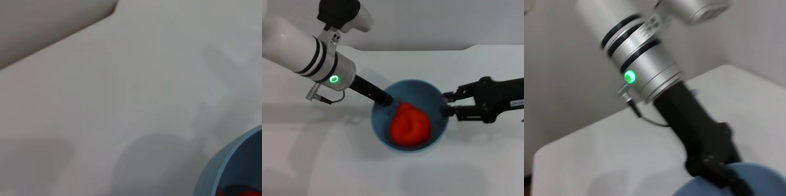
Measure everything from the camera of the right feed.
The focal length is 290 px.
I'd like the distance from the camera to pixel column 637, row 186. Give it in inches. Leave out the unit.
20.6
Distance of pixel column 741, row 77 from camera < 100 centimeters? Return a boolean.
true
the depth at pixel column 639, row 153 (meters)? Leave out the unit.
0.604
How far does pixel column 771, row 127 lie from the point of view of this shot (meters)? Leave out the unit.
0.548
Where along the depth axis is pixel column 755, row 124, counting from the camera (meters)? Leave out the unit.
0.573
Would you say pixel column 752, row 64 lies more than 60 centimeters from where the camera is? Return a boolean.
true
